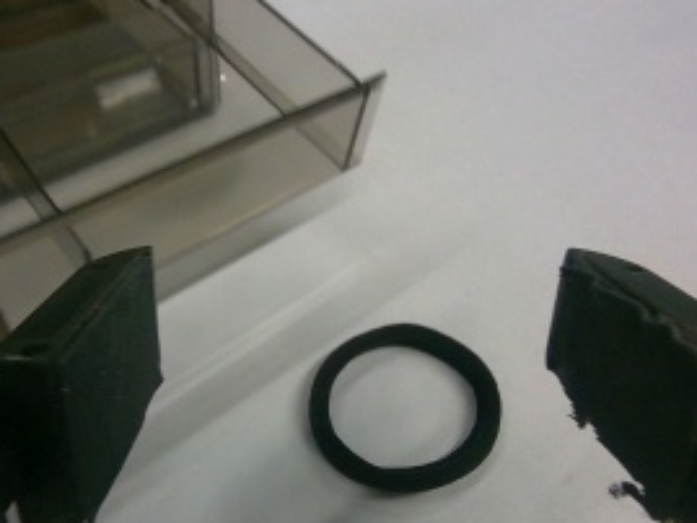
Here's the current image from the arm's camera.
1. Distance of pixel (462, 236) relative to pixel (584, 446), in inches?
2.9
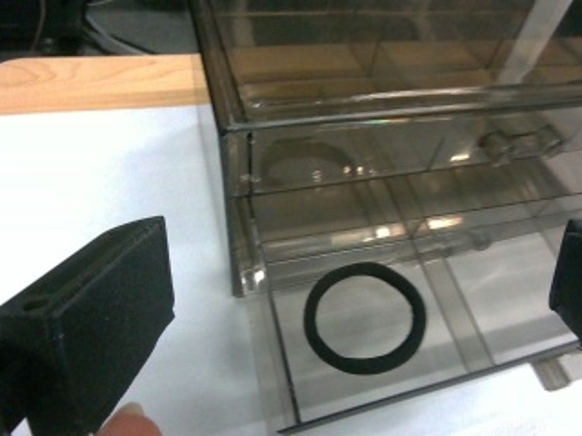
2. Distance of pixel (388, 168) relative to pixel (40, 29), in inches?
55.0
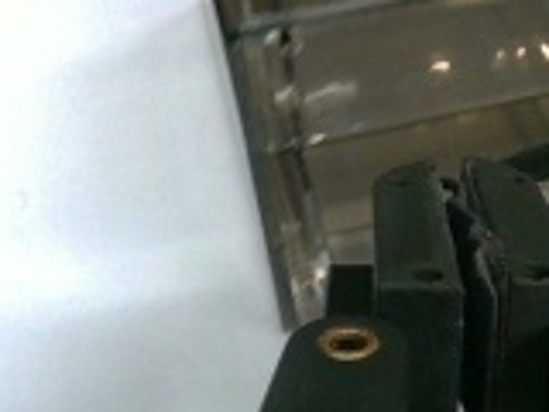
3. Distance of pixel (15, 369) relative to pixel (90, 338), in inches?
0.8
